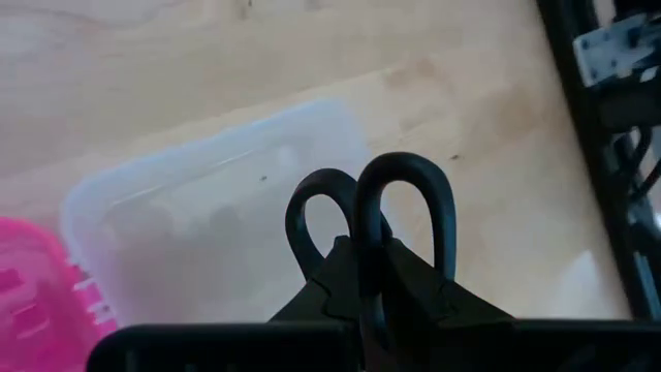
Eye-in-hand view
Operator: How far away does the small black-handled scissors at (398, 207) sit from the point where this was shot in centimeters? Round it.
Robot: Its depth is about 23 centimetres.
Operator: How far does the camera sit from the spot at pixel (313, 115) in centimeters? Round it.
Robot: It's about 20 centimetres away.
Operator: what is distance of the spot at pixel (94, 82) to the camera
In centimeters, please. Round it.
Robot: It's about 15 centimetres away.
